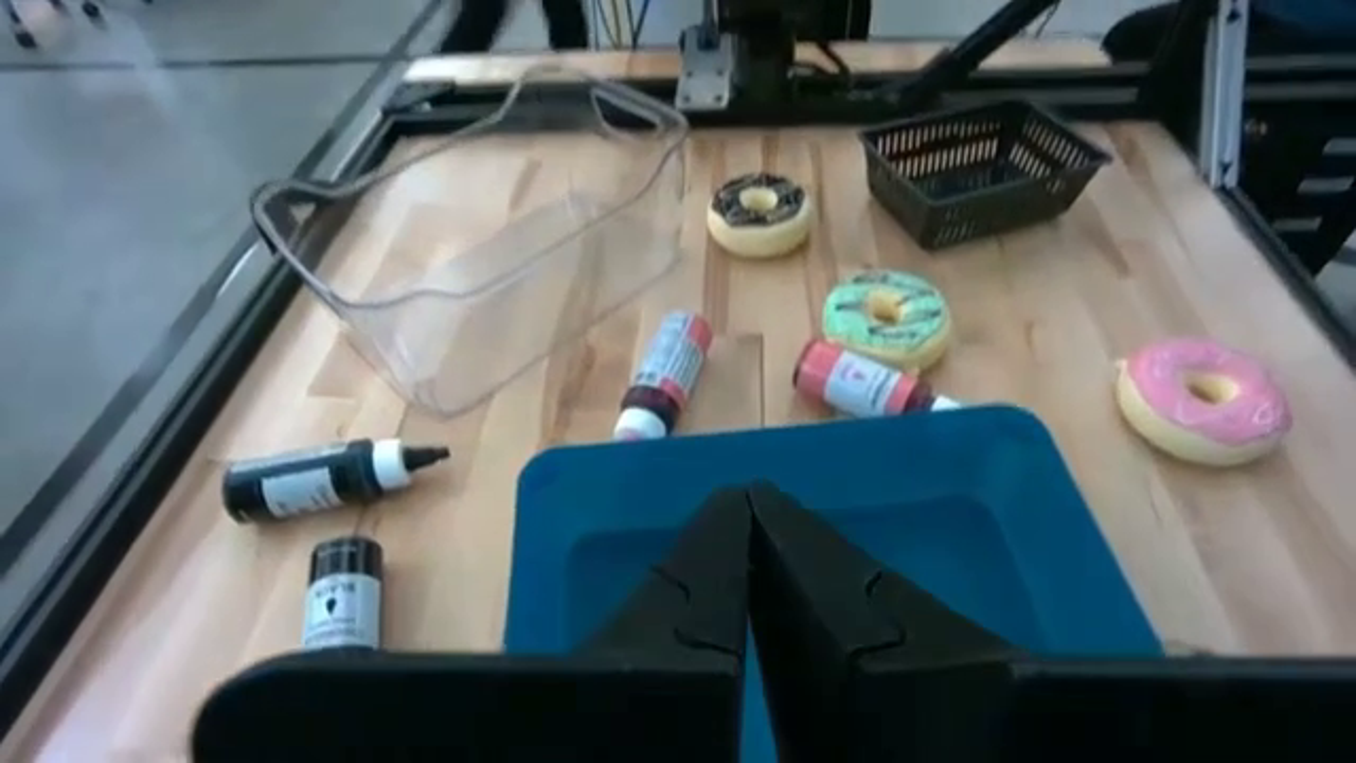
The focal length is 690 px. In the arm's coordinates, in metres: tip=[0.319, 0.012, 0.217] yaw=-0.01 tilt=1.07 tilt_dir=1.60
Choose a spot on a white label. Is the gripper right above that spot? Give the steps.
White label: at (342, 594)
Spot straight below the gripper: below the picture
Error right in the picture ≈ -0.191 m
Error up in the picture ≈ 0.084 m
Picture right, in the arm's axes = (cos(yaw), sin(yaw)) = (cos(-0.01), sin(-0.01)) = (1.000, -0.010)
Picture up, in the arm's axes = (-sin(yaw), cos(yaw)) = (0.010, 1.000)
Move = error right × picture right + error up × picture up = -0.191 × (1.000, -0.010) + 0.084 × (0.010, 1.000) = (-0.190, 0.086) m
New position = tip + move = (0.319, 0.012) + (-0.190, 0.086) = (0.129, 0.098) m
Distance to move = √((-0.190)² + 0.086²) = 0.209 m
Lined up (within 0.02 m)? 0.209 ≥ 0.02, so no
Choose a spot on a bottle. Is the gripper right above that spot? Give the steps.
Bottle: at (657, 395)
Spot straight below the gripper: below the picture
Error right in the picture ≈ -0.041 m
Error up in the picture ≈ 0.204 m
Picture right, in the arm's axes = (cos(yaw), sin(yaw)) = (cos(-0.01), sin(-0.01)) = (1.000, -0.010)
Picture up, in the arm's axes = (-sin(yaw), cos(yaw)) = (0.010, 1.000)
Move = error right × picture right + error up × picture up = -0.041 × (1.000, -0.010) + 0.204 × (0.010, 1.000) = (-0.039, 0.204) m
New position = tip + move = (0.319, 0.012) + (-0.039, 0.204) = (0.280, 0.216) m
Distance to move = √((-0.039)² + 0.204²) = 0.208 m
Lined up (within 0.02 m)? 0.208 ≥ 0.02, so no
